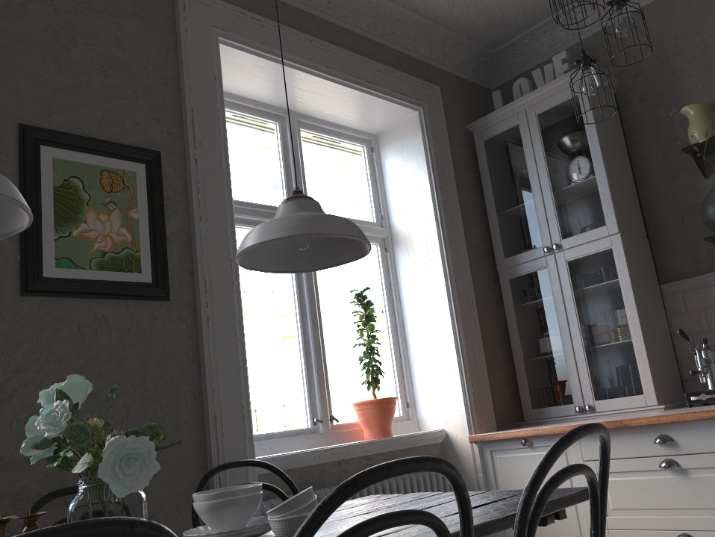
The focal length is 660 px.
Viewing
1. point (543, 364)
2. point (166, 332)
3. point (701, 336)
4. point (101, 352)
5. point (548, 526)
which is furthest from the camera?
point (543, 364)

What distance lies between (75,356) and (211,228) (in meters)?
0.75

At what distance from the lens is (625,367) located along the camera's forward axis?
11.0ft

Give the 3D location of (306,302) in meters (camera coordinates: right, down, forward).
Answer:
(-0.27, 0.18, 3.52)

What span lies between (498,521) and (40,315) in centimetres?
163

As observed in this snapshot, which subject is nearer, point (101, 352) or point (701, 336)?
point (101, 352)

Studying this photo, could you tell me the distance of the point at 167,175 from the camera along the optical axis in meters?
2.72

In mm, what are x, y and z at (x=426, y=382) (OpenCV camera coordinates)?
(397, 656, 3777)

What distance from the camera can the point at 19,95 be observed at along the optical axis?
240cm

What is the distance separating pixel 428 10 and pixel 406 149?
813 millimetres

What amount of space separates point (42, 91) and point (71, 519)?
1810 mm

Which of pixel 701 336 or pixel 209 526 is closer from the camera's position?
pixel 209 526

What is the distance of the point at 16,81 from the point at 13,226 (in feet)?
4.13

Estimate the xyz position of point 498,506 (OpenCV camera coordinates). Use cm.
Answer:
(36, 61, 167)

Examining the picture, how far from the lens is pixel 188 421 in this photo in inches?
98.4

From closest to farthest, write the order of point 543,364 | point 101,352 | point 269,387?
point 101,352 → point 543,364 → point 269,387

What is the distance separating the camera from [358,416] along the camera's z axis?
344cm

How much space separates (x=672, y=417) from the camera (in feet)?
8.78

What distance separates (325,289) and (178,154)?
5.69 m

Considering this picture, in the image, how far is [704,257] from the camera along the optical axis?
11.4 ft

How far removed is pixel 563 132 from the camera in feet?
12.2

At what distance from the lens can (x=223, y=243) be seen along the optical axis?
277cm

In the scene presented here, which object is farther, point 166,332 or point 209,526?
point 166,332
